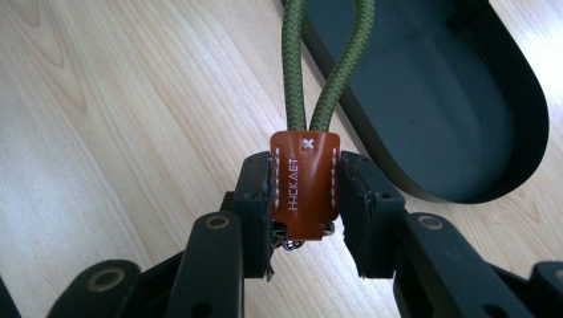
Tell me if point 41,202 is nearer to the camera than 100 millimetres.
No.
Which is more close to camera, point 233,53 or point 298,191?
Point 298,191.
For point 92,256 and point 442,76, whose distance to the camera is larger?
Point 442,76.
